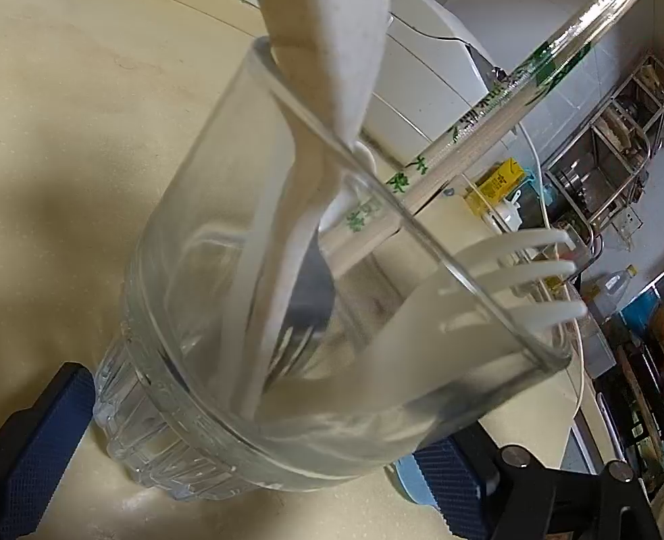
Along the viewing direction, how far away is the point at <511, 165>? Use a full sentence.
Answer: Relative to the camera, the point at <511, 165> sits at a depth of 0.709 m.
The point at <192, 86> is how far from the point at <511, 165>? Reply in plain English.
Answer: Straight-line distance, the point at <511, 165> to the point at <192, 86>: 0.607 m.
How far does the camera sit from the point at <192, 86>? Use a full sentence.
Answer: The camera is separated from the point at <192, 86> by 0.307 m.
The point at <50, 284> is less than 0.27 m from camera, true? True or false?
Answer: True
